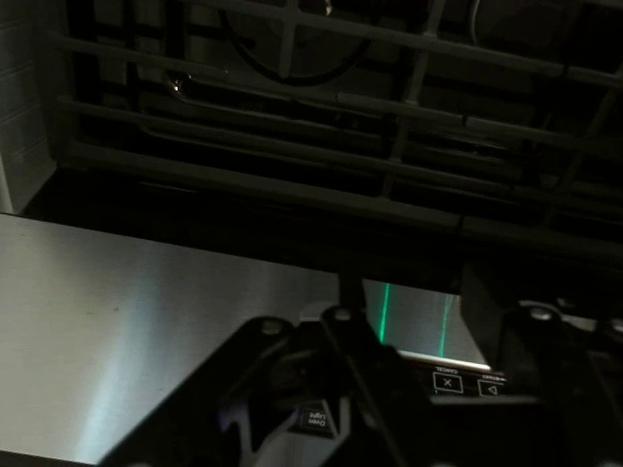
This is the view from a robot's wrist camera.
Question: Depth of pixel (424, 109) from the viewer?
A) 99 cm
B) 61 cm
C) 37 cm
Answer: C

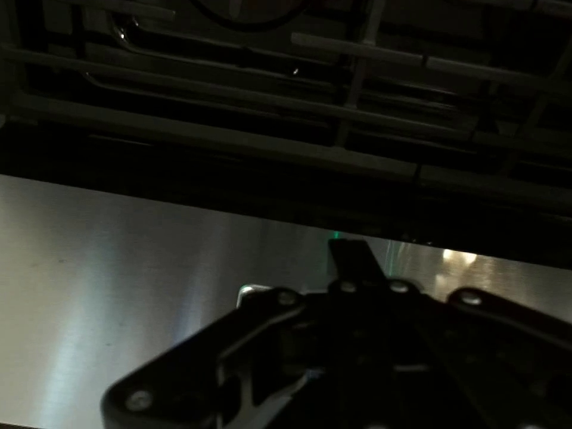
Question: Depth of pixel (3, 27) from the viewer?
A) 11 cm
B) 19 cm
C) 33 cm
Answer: C

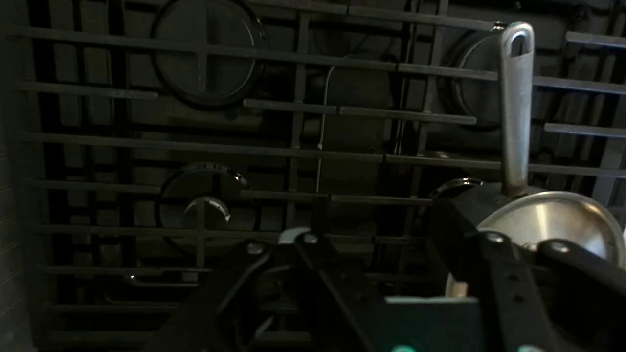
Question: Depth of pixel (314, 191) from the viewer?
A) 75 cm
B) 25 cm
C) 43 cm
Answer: C

